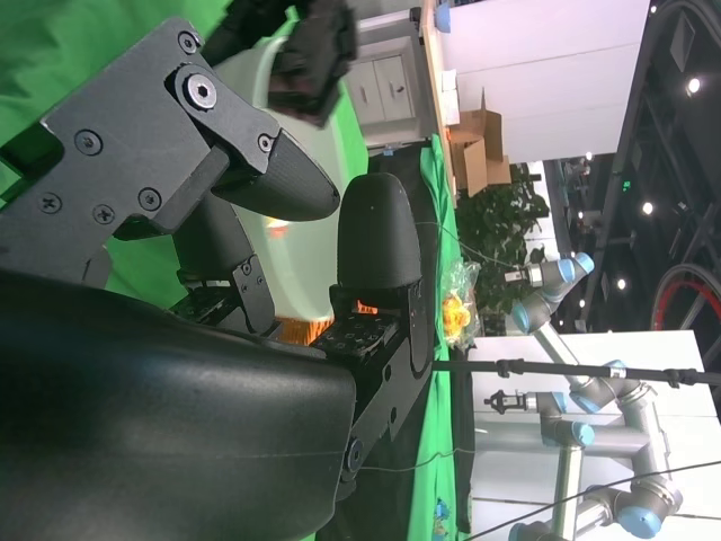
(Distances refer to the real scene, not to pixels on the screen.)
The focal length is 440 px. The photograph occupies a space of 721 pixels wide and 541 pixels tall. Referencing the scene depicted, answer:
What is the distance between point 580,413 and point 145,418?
1960mm

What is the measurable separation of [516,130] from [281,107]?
9.020 ft

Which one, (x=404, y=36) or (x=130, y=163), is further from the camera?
(x=404, y=36)

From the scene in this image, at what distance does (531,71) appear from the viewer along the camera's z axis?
243.2cm

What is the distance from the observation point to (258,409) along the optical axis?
8.5cm

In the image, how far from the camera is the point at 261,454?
8.6 centimetres

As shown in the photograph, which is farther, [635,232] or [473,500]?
[635,232]

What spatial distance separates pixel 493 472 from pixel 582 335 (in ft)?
2.484

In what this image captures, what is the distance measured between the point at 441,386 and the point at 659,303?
19.397 ft

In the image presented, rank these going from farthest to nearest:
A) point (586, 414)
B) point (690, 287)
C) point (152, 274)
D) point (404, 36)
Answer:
point (690, 287) → point (404, 36) → point (586, 414) → point (152, 274)

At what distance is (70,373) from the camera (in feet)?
0.212

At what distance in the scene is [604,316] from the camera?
589.6 cm

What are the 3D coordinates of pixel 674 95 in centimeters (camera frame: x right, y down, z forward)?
(316.6, -178.4, 443.8)

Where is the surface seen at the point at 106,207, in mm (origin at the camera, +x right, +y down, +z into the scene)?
(-52, -12, 88)

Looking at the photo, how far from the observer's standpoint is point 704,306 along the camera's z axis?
4886mm

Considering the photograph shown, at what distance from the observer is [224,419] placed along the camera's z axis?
79mm

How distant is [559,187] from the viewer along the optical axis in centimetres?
573.8

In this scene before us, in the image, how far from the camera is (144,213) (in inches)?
3.68

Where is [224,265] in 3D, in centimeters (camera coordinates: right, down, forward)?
(-5.2, -0.2, 16.4)

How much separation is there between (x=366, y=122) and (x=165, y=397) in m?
2.521

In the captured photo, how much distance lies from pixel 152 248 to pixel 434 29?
6.937ft

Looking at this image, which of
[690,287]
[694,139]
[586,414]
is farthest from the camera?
[690,287]

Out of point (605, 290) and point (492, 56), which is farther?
point (605, 290)
